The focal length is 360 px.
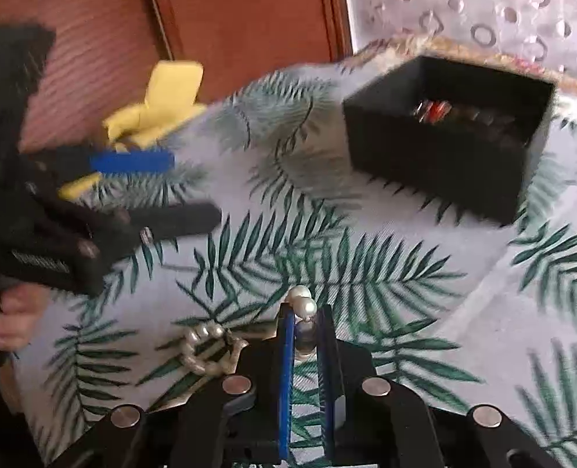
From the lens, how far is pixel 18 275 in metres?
0.121

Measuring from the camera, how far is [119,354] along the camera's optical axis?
7.32 inches

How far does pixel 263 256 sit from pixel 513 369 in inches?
6.09

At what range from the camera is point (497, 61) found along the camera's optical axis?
107.0cm

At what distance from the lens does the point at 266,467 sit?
128mm

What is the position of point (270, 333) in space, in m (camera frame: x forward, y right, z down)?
(0.179, -0.010, 0.051)

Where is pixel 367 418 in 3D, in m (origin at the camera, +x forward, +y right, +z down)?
(0.074, 0.018, 0.043)

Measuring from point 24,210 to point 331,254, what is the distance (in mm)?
164

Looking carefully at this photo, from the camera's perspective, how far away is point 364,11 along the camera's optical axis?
1970 millimetres

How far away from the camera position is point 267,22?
1.026m

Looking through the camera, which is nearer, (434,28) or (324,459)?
(324,459)

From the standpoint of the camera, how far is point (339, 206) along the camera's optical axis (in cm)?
23.6

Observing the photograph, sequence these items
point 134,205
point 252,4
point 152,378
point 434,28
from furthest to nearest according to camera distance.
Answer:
point 434,28
point 252,4
point 134,205
point 152,378

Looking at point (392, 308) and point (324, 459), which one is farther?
point (392, 308)

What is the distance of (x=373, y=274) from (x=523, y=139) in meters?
0.167

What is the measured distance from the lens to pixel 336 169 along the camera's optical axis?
26.8cm

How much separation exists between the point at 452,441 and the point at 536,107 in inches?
10.51

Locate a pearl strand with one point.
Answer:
(304, 300)
